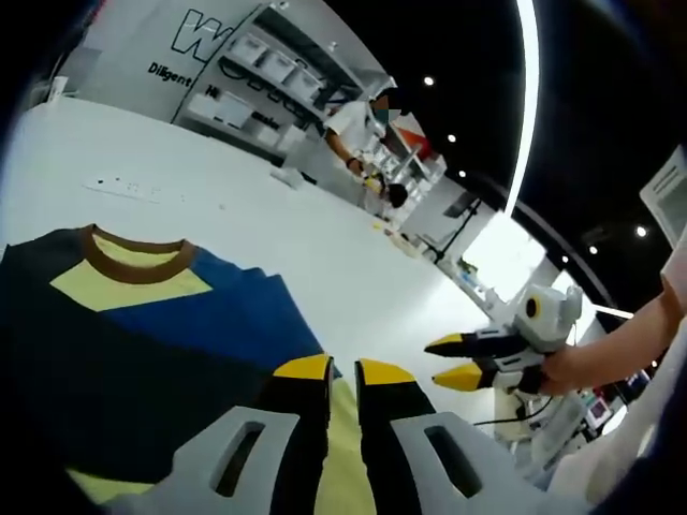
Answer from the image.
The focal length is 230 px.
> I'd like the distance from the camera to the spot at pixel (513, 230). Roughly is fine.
It's roughly 437 cm from the lens.
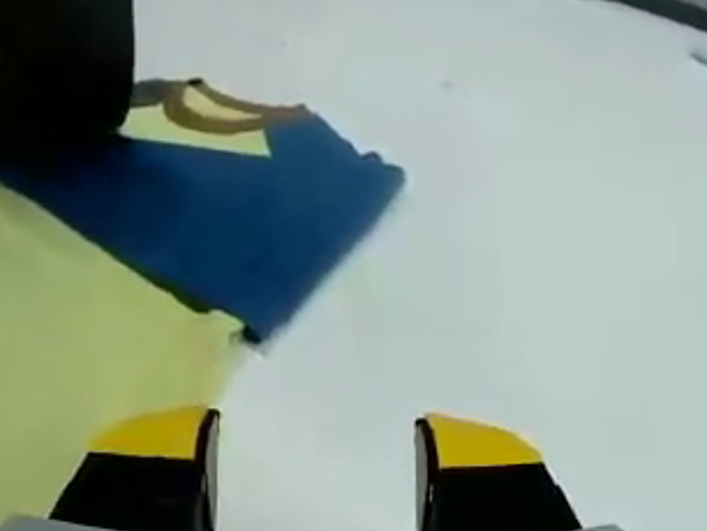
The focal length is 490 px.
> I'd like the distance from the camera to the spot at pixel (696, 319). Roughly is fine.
It's roughly 23 cm from the lens.
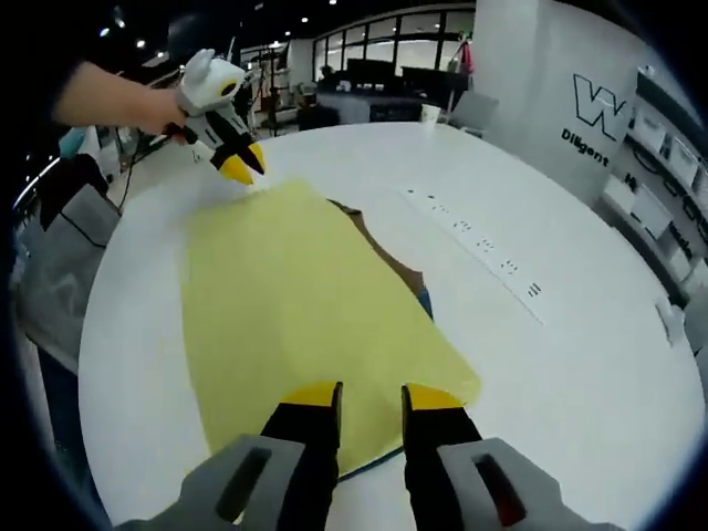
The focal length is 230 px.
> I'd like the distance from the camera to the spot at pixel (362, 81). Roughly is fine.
It's roughly 198 cm from the lens.
